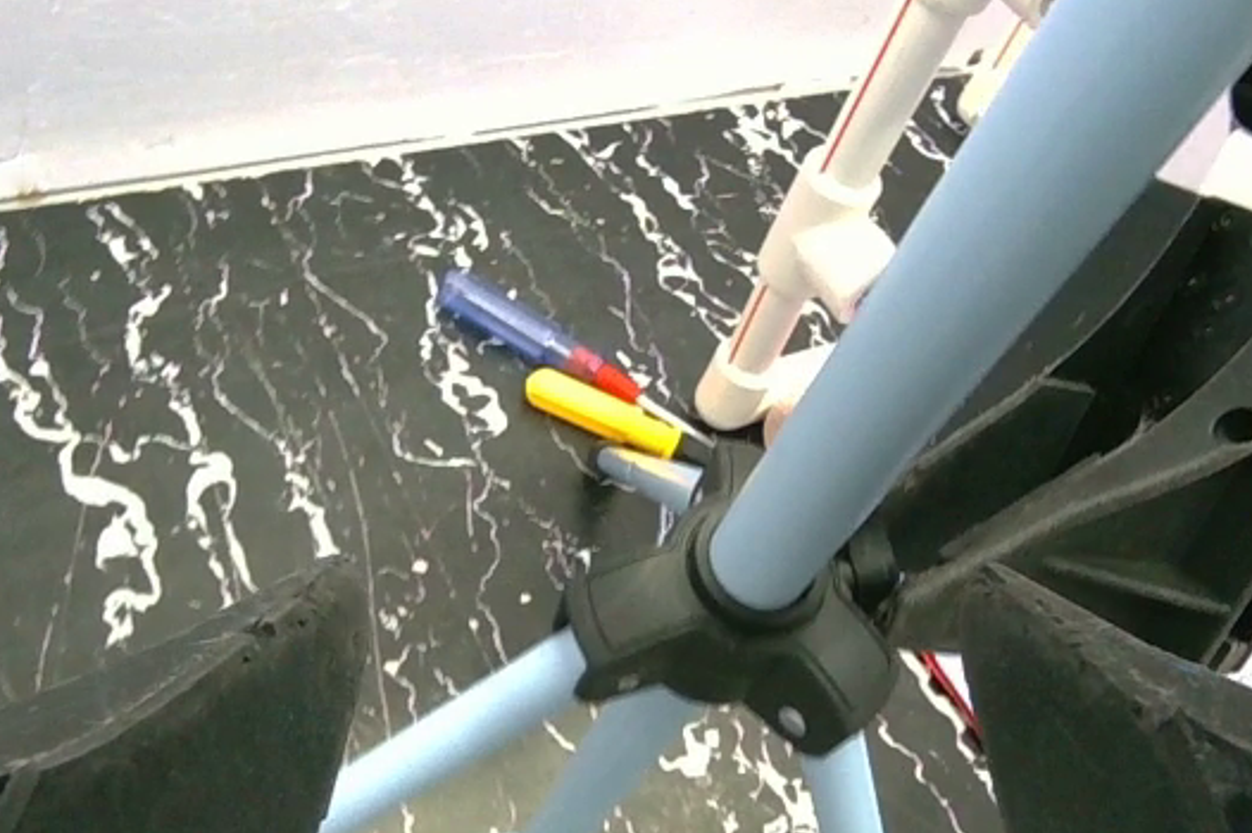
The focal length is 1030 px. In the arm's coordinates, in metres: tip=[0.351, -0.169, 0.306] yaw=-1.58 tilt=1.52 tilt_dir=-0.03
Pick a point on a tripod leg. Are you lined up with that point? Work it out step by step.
Tripod leg: at (841, 774)
Going straight down, the gripper lands at: (598, 674)
Offset right in the picture: about 0.051 m
Offset up in the picture: about -0.008 m
Picture right, in the arm's axes = (cos(yaw), sin(yaw)) = (cos(-1.58), sin(-1.58)) = (-0.009, -1.000)
Picture up, in the arm's axes = (-sin(yaw), cos(yaw)) = (1.000, -0.009)
Move = offset right * picture right + offset up * picture up = 0.051 * (-0.009, -1.000) + (-0.008) * (1.000, -0.009) = (-0.008, -0.051) m
New position = tip + move = (0.351, -0.169) + (-0.008, -0.051) = (0.343, -0.220) m
Distance to move = sqrt((-0.008)^2 + (-0.051)^2) = 0.052 m
Lined up (within 0.02 m)? 0.052 >= 0.02, so no
